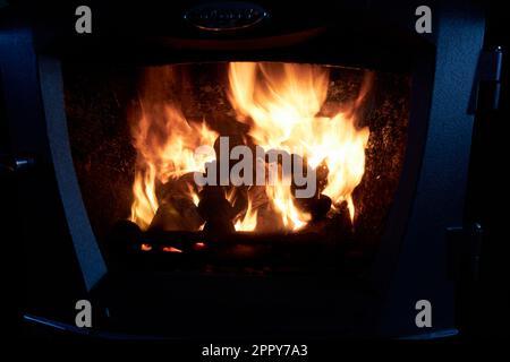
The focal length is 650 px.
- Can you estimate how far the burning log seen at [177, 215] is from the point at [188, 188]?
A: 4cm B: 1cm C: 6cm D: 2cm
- A
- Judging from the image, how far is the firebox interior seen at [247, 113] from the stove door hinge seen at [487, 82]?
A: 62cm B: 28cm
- B
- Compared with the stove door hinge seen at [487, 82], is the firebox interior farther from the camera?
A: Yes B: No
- A
